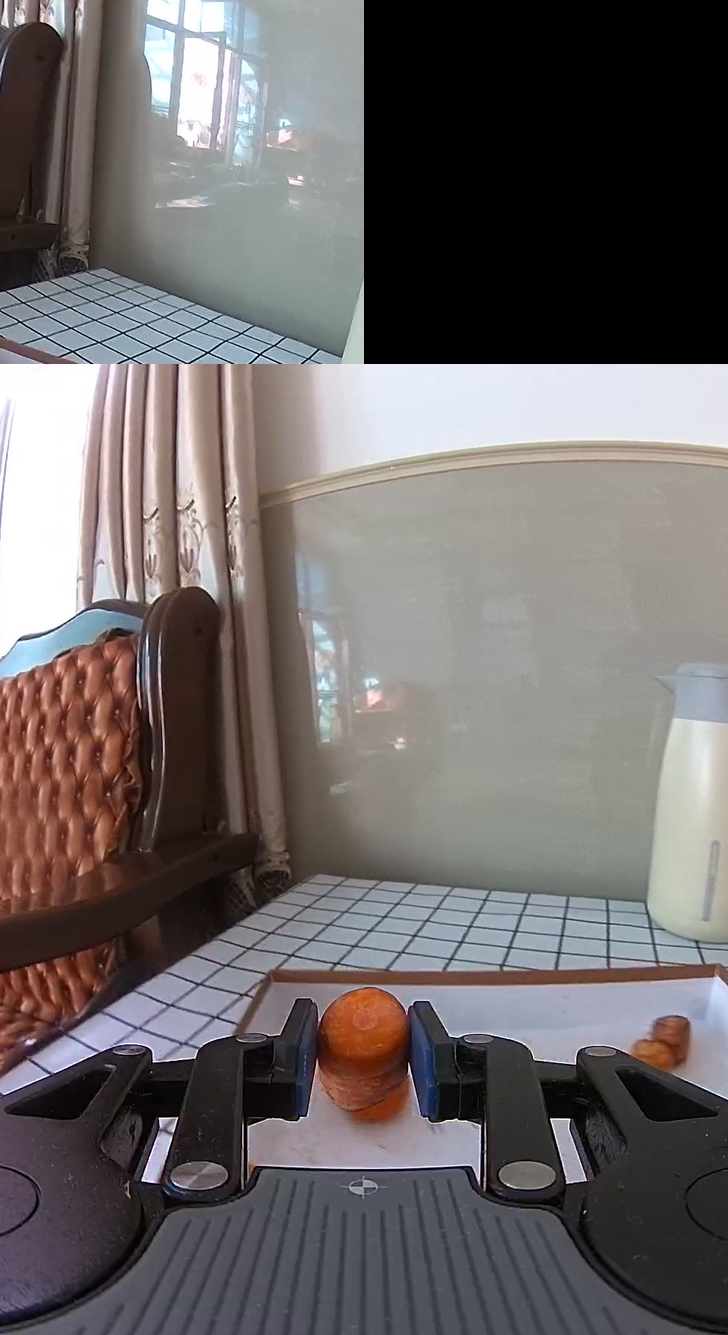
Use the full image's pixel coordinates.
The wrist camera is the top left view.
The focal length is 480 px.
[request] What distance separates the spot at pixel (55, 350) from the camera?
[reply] around 477 mm
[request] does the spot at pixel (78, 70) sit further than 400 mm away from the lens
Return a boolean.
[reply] true
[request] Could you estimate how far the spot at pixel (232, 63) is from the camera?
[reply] around 691 mm
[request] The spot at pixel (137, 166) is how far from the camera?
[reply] around 793 mm
